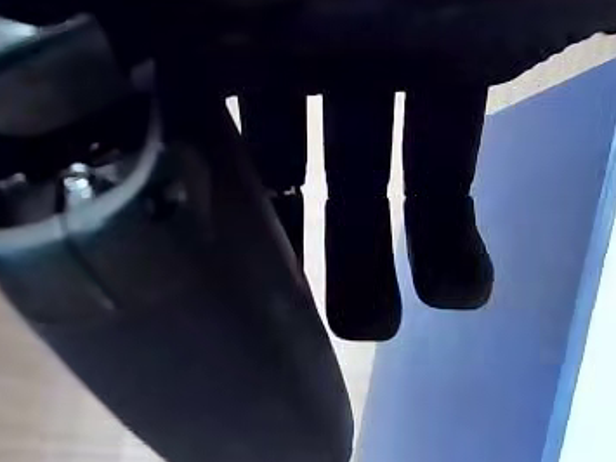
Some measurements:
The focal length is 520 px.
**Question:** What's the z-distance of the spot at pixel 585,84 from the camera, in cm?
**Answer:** About 21.8cm

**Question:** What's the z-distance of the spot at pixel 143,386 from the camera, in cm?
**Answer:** About 6.7cm

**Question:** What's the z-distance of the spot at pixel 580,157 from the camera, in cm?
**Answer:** About 20.9cm

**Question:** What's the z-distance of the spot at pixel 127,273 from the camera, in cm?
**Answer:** About 5.3cm

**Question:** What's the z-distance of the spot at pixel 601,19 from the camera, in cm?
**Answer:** About 6.0cm

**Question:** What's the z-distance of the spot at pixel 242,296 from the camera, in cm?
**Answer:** About 6.3cm

